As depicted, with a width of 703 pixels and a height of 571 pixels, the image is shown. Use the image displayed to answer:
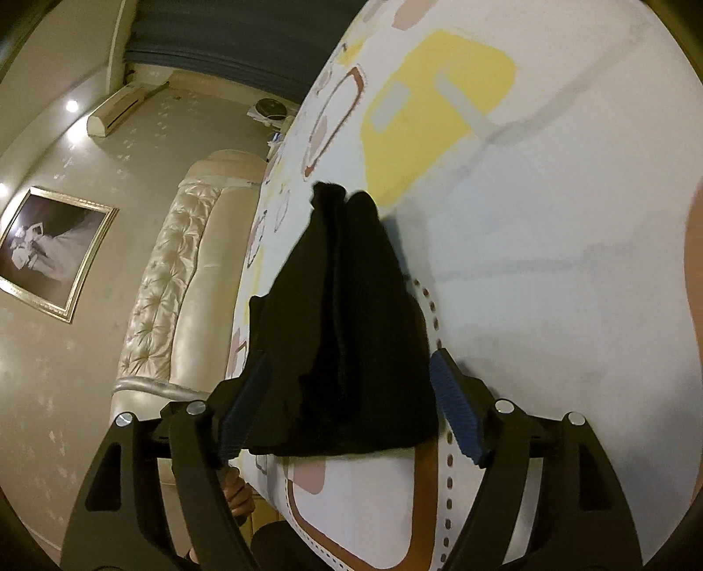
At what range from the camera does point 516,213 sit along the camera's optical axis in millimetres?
107

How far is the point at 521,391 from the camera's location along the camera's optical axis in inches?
3.41

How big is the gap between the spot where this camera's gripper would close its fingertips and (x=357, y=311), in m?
0.04

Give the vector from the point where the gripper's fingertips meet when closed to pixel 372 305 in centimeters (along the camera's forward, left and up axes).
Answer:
(2.6, -1.1, 2.4)

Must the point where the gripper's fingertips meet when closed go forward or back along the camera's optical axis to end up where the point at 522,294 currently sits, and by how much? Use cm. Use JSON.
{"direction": "back", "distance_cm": 3.2}

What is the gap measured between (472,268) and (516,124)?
8.5 cm

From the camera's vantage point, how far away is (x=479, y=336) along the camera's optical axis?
11.3 cm

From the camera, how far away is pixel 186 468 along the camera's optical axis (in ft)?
0.15

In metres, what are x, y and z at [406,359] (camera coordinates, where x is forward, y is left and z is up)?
(0.135, -0.028, -0.039)

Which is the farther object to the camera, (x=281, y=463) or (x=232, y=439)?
(x=281, y=463)

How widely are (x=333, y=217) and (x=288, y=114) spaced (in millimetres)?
2675

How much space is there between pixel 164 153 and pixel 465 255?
2.45 meters

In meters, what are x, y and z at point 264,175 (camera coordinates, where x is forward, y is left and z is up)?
(1.597, 0.564, 0.693)

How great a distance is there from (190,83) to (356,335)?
11.457 ft

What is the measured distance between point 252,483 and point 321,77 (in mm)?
1403

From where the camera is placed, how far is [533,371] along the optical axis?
85 mm

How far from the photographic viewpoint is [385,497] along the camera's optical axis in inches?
5.12

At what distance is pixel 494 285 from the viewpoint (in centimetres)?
11.2

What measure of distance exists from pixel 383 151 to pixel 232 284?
1.15 meters

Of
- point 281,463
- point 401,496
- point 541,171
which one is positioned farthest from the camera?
point 281,463

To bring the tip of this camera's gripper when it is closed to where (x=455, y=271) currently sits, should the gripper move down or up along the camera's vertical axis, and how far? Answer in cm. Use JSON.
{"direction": "up", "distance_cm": 4.3}

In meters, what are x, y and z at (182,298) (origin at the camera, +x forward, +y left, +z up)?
(1.109, 0.804, -0.074)

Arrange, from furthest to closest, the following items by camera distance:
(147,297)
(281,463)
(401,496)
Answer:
(147,297) > (281,463) > (401,496)

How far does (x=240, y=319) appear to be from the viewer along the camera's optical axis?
941mm

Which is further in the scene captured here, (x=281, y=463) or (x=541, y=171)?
(x=281, y=463)

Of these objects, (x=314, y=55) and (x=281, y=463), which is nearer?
(x=281, y=463)

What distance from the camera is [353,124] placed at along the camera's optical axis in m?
0.35
